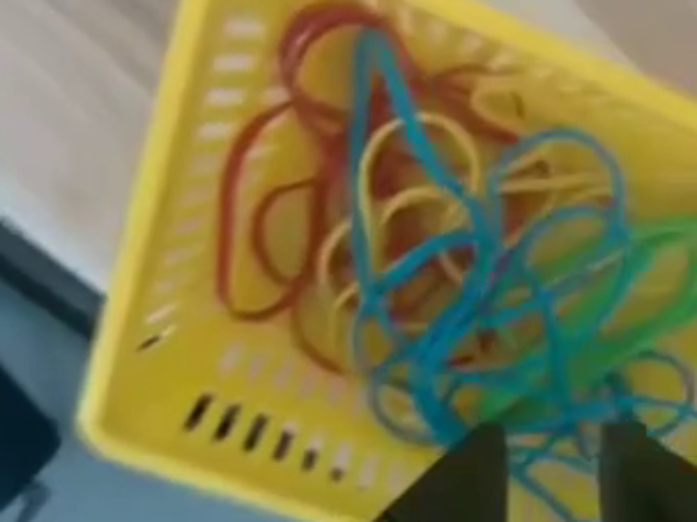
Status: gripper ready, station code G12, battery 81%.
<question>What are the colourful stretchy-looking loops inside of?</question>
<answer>A yellow plastic basket</answer>
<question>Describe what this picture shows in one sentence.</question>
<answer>A slotted yellow plastic basket holds a tangle of red, yellow, blue and green bands, with dark gripper tips at the bottom edge of the view.</answer>
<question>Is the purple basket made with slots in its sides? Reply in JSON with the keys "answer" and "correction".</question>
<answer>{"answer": "yes", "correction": "The basket is yellow, not purple."}</answer>
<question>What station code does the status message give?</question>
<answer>G12</answer>
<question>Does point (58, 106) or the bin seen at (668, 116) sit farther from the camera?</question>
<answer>Point (58, 106).</answer>
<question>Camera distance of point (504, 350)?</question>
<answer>19.8 centimeters.</answer>
